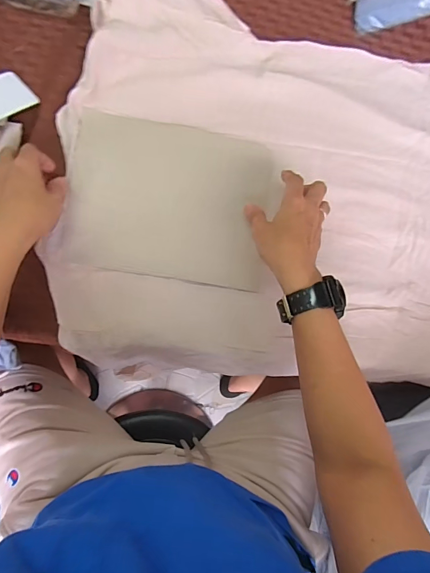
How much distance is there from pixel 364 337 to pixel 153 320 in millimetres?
286

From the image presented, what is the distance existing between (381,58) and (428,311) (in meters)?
0.363

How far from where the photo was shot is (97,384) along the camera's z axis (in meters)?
1.021

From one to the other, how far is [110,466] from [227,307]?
265 millimetres

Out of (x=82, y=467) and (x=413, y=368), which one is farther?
(x=413, y=368)

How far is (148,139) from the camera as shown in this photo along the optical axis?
53.1 cm

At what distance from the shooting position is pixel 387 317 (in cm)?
52.0

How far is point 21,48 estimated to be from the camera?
1.768ft

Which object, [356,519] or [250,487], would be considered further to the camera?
[250,487]

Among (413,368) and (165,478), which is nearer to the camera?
(165,478)

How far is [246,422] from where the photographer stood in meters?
0.568

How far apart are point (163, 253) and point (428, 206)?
376 millimetres

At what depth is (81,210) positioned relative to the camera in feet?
1.605

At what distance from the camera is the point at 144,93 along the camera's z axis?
55.3 cm

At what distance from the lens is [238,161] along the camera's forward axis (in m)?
0.529

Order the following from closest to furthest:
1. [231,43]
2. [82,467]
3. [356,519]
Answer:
1. [356,519]
2. [82,467]
3. [231,43]

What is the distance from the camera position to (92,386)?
980 mm

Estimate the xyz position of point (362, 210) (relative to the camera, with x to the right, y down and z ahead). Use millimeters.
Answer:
(204, -96, 555)

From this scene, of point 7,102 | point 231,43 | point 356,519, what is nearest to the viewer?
point 356,519

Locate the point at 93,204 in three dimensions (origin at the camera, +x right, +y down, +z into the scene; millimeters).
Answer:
(-155, -97, 496)

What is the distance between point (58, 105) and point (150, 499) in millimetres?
503

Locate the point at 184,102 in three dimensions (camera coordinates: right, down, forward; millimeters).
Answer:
(-44, -242, 570)

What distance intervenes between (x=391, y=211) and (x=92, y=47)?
0.443m
